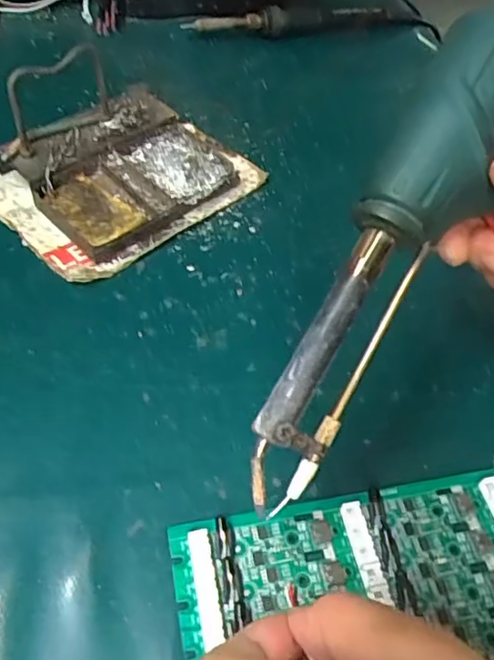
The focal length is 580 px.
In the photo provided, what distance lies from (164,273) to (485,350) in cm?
17.6

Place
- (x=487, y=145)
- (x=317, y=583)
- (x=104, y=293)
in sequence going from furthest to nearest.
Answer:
1. (x=104, y=293)
2. (x=317, y=583)
3. (x=487, y=145)

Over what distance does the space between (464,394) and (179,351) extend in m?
0.143

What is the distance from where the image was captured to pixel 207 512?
243 mm

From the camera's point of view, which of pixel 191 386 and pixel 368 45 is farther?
pixel 368 45

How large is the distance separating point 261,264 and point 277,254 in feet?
0.045

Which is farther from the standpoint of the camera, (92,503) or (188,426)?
(188,426)

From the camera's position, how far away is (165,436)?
262 millimetres

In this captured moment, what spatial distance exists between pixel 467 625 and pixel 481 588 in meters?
0.016

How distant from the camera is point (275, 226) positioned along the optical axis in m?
0.351

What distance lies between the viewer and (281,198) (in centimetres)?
36.7

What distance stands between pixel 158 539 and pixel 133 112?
0.265 meters

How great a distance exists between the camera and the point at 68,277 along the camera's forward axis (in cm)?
30.6

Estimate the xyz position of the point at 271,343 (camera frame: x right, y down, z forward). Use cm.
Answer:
(1.2, 0.7, 29.7)

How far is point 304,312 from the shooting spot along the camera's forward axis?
1.023 ft

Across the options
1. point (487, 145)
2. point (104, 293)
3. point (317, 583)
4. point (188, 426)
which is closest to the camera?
point (487, 145)

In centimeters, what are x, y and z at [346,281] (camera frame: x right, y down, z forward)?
(3.5, -1.7, 20.4)

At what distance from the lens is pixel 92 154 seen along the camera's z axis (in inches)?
13.56

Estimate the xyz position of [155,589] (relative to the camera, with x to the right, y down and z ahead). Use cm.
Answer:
(-3.5, 9.9, 22.4)

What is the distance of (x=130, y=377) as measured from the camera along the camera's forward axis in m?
0.279

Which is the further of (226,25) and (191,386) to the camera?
(226,25)

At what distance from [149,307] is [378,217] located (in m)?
0.146

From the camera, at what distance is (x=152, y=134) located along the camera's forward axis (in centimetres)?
36.9
